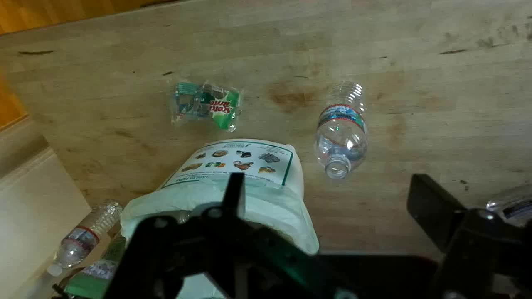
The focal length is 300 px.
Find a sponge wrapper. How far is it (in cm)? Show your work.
Pixel: (208, 104)
Opposite edges: (172, 100), (239, 110)
Apparent size = √((239 - 172)² + (110 - 100)²) = 68 px
True size ≈ 12.2 cm
Distance from the camera = focal length × true size / apparent size = 300 × 12.2 / 68 = 53.8 cm
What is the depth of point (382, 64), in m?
0.443
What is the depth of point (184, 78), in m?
0.529
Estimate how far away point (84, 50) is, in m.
0.543
